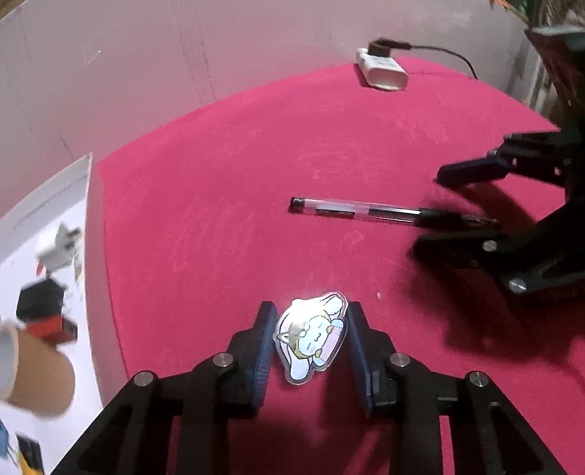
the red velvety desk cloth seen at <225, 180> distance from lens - 8 inches
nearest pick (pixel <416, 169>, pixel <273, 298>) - pixel <273, 298>
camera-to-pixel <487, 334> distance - 4 inches
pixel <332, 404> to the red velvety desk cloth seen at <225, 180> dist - 7 inches
